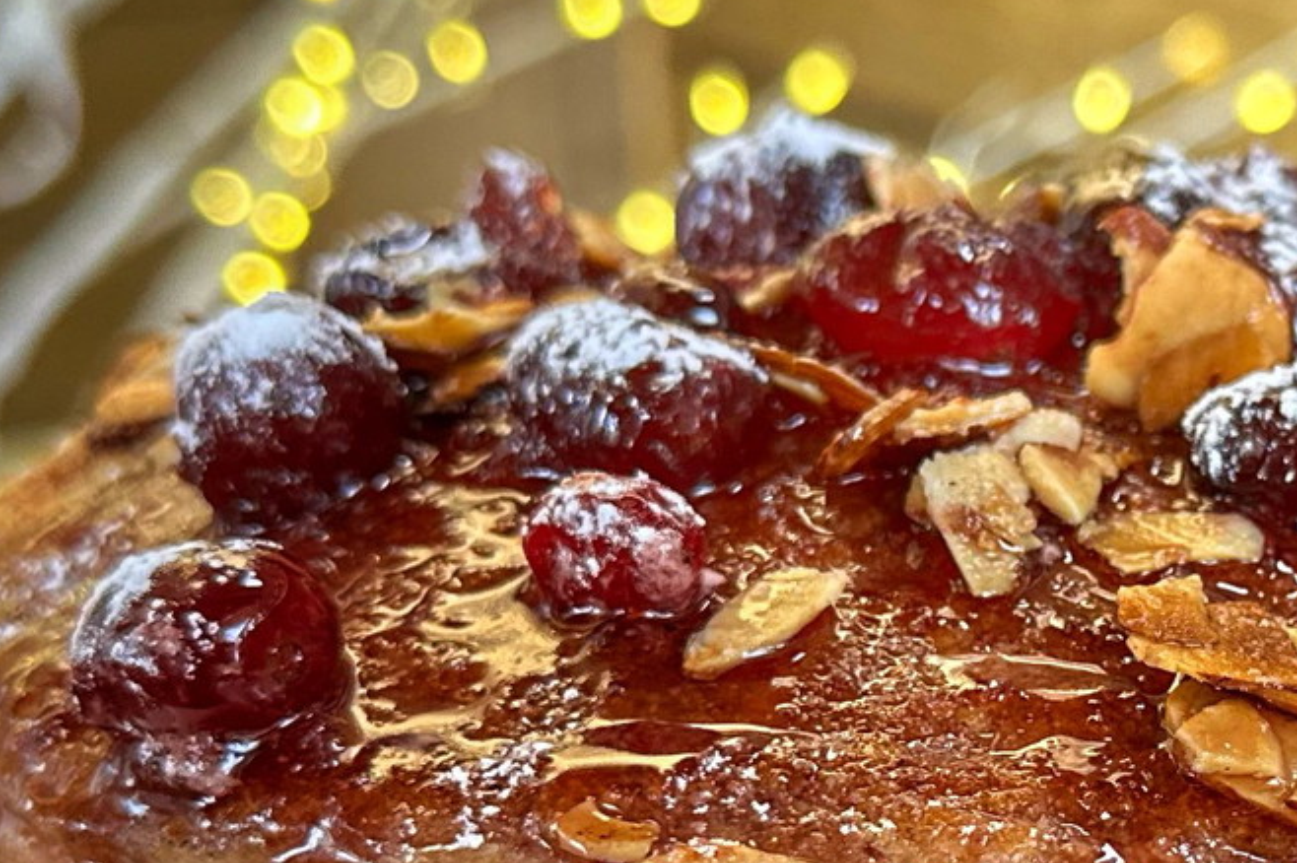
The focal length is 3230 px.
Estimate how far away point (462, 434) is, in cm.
20.3
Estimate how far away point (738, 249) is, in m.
0.221
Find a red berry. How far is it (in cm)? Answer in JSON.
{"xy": [943, 290], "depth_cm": 20.3}
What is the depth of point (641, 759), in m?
0.170
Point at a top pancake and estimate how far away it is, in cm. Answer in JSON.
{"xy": [937, 706], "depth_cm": 17.4}
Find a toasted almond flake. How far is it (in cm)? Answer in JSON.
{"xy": [1278, 763], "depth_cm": 16.8}
